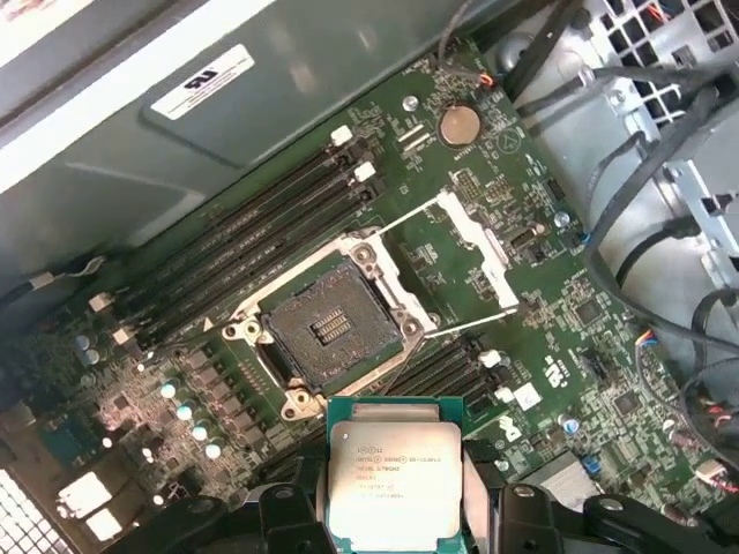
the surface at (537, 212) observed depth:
24.6 centimeters
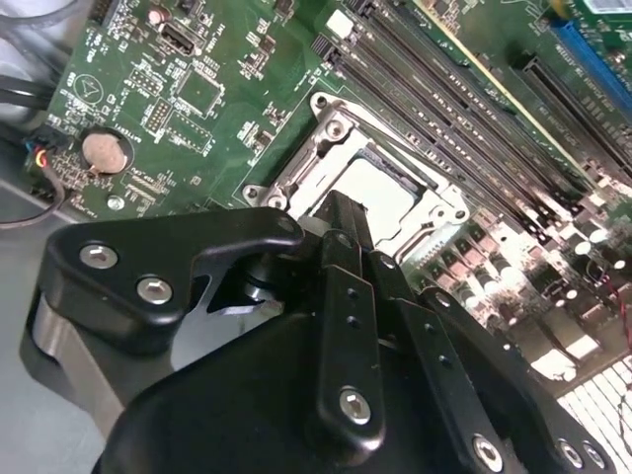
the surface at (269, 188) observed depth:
19.7 centimeters
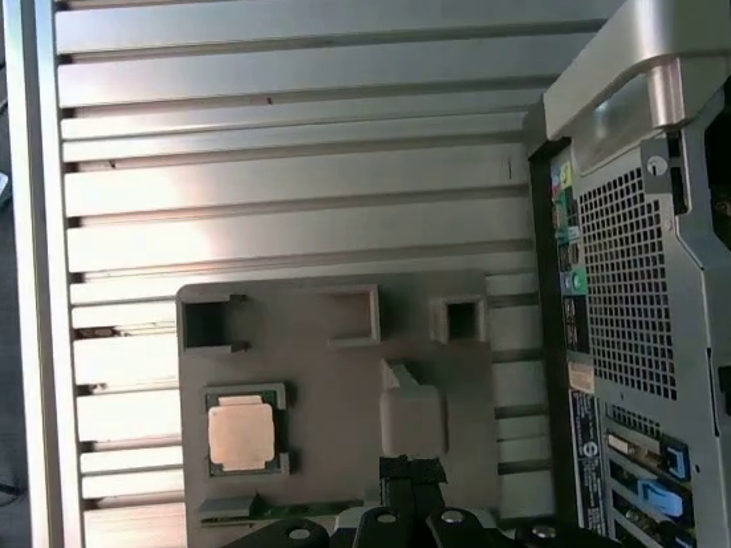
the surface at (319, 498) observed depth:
36.0 centimeters
